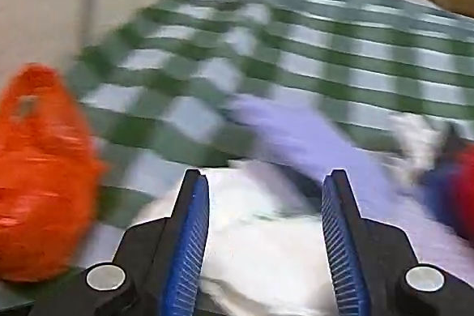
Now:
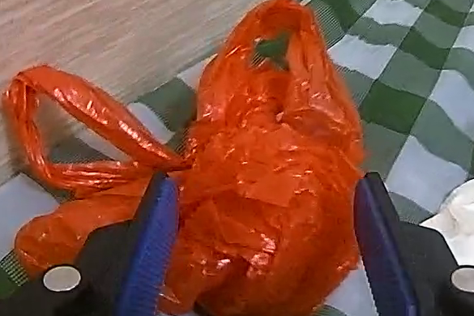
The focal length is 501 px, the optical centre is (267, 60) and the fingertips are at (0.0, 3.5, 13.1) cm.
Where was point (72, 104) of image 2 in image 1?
out of view
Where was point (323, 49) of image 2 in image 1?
[71, 96]
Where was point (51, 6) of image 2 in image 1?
out of view
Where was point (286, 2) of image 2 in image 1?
[36, 67]
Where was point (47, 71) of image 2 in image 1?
out of view
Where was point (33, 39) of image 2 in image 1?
out of view
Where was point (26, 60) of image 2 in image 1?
out of view
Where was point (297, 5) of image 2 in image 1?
[45, 68]
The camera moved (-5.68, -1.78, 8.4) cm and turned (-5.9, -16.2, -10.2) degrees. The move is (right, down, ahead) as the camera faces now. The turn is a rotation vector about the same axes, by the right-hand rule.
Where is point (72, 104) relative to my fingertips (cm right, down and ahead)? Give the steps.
In image 1: out of view, so can't triangulate
Depth by eye ≈ 15.4 cm
Right of the camera ≈ -6.4 cm
Down from the camera ≈ 1.5 cm
From the fingertips = (right, down, depth) − fingertips = (-6.4, 1.5, 15.4) − (0.0, 3.5, 13.1) = (-6.4, -2.0, 2.3) cm
Between the fingers? no
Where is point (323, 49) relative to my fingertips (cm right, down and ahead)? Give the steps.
In image 1: (71, 96)
Lens distortion: too large to triangulate
Depth by eye ≈ 19.6 cm
Right of the camera = (x − centre x) × depth / focal length = (323 − 267) × 19.6 / 501 = 2.2 cm
Down from the camera = (y − centre y) × depth / focal length = (49 − 60) × 19.6 / 501 = -0.4 cm
From the fingertips = (right, down, depth) − fingertips = (2.2, -0.4, 19.6) − (0.0, 3.5, 13.1) = (2.2, -3.9, 6.5) cm
Between the fingers? no
